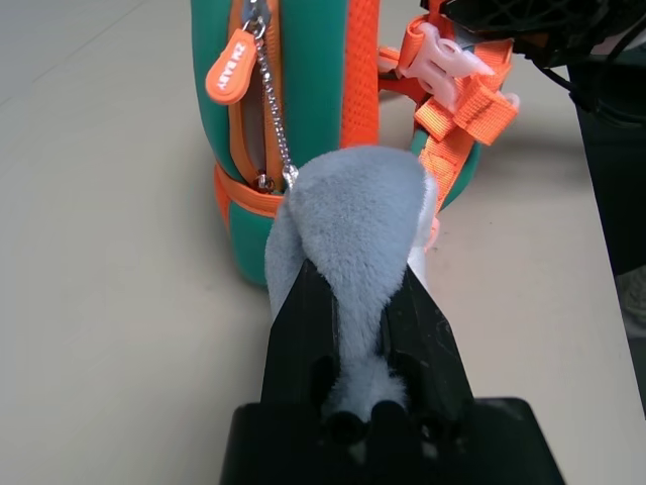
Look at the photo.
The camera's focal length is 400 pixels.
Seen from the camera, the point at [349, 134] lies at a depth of 182 mm.
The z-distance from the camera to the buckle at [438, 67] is 203 mm.
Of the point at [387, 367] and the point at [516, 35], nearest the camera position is the point at [387, 367].
